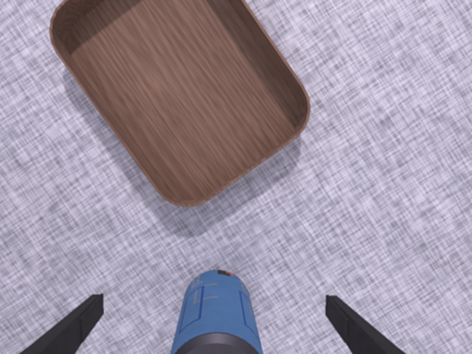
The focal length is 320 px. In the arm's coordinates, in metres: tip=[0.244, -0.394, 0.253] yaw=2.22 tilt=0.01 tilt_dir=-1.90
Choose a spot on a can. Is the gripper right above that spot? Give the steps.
Can: at (217, 317)
Where the gripper would land: (216, 222)
Error right in the image ≈ 0.002 m
Error up in the image ≈ -0.045 m
Image right, in the arm's axes = (cos(yaw), sin(yaw)) = (cos(2.22), sin(2.22)) = (-0.605, 0.797)
Image up, in the arm's axes = (-sin(yaw), cos(yaw)) = (-0.797, -0.605)
Move = error right × image right + error up × image up = 0.002 × (-0.605, 0.797) + (-0.045) × (-0.797, -0.605) = (0.035, 0.029) m
Goal = tip + move = (0.244, -0.394) + (0.035, 0.029) = (0.279, -0.365) m
Length of the move = √(0.035² + 0.029²) = 0.045 m
Lined up (within 0.02 m)? 0.045 ≥ 0.02, so no
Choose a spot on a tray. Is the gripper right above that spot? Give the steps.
Tray: at (184, 87)
Where the gripper would land: (216, 222)
Error right in the image ≈ -0.031 m
Error up in the image ≈ 0.131 m
Image right, in the arm's axes = (cos(yaw), sin(yaw)) = (cos(2.22), sin(2.22)) = (-0.605, 0.797)
Image up, in the arm's axes = (-sin(yaw), cos(yaw)) = (-0.797, -0.605)
Move = error right × image right + error up × image up = -0.031 × (-0.605, 0.797) + 0.131 × (-0.797, -0.605) = (-0.086, -0.104) m
Goal = tip + move = (0.244, -0.394) + (-0.086, -0.104) = (0.158, -0.498) m
Length of the move = √((-0.086)² + (-0.104)²) = 0.135 m
Lined up (within 0.02 m)? 0.135 ≥ 0.02, so no
